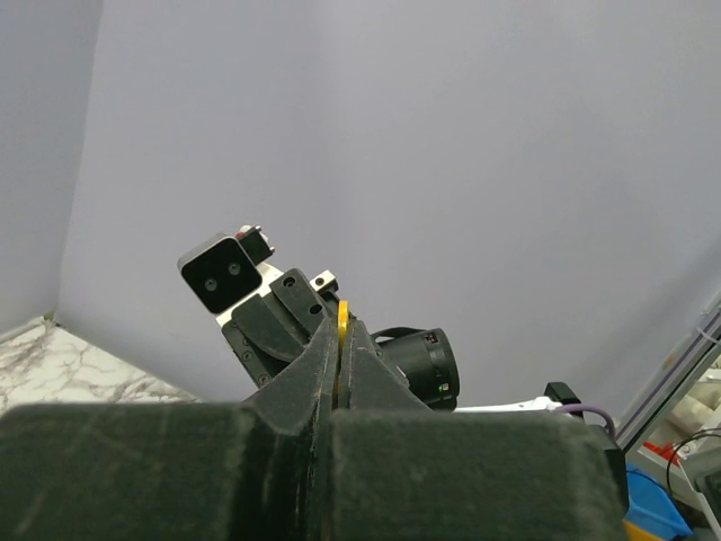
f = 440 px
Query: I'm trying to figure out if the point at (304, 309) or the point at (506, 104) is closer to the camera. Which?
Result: The point at (304, 309).
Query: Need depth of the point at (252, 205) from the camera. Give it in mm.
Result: Roughly 732 millimeters.
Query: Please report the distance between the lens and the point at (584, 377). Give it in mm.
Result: Roughly 708 millimeters.
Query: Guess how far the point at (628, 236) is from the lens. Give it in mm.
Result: Roughly 625 millimeters.
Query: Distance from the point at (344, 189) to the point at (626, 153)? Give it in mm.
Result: Roughly 400 millimeters.
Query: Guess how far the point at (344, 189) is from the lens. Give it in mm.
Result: Roughly 689 millimeters.
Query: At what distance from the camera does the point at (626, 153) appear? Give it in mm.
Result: Roughly 591 millimeters.
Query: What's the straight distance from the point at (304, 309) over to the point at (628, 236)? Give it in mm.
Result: Roughly 561 millimeters.
